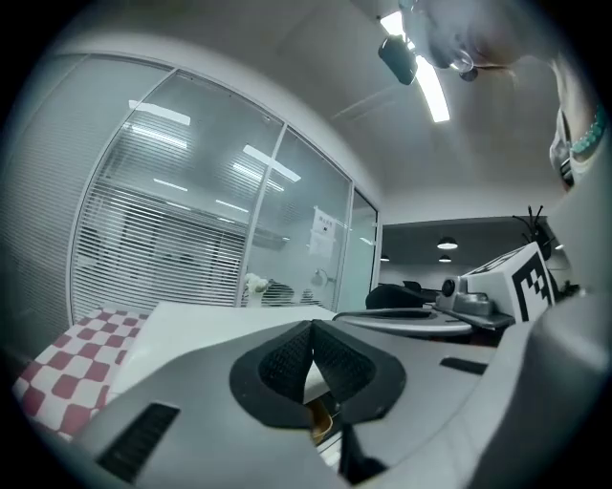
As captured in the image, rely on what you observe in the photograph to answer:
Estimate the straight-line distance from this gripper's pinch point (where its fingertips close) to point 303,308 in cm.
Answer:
30.1

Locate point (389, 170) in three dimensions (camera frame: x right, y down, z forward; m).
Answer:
(1.573, -1.450, 2.353)

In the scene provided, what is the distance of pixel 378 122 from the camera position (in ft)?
5.387

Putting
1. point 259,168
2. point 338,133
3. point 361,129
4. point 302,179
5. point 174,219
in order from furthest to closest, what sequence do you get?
point 361,129, point 338,133, point 302,179, point 259,168, point 174,219

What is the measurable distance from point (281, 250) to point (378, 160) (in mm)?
2550

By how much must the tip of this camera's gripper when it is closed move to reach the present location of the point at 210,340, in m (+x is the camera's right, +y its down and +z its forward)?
(-0.134, 0.070, 0.037)

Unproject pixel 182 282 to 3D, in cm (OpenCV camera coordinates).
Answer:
(-68.3, 19.8, 63.0)

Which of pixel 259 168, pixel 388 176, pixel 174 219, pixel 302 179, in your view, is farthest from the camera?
pixel 388 176

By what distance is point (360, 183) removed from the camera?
1.847 m

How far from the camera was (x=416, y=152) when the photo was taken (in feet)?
6.097

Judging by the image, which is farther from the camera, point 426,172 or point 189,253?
point 426,172

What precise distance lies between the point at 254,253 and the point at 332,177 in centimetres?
116.0

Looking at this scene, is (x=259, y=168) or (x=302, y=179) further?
(x=302, y=179)

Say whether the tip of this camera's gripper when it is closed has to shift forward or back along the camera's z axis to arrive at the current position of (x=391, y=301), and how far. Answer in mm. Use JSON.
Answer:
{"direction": "forward", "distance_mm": 308}

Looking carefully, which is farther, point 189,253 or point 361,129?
point 361,129

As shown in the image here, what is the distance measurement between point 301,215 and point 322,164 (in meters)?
0.658

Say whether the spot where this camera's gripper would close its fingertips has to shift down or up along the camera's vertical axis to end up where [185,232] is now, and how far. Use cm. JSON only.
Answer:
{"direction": "up", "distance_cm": 12.8}

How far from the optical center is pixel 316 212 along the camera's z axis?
4.295ft

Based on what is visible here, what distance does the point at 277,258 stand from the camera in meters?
1.043

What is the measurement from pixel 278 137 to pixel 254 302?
4.098 ft

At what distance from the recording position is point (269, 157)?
98.3 cm

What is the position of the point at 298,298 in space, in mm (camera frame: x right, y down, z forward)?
(-71, 444, 1174)

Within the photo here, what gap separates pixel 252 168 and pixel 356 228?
140.3cm

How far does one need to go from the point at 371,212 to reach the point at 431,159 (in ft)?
4.849

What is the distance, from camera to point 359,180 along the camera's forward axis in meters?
1.821

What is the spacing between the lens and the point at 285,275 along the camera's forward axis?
1.086 meters

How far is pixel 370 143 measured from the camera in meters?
2.044
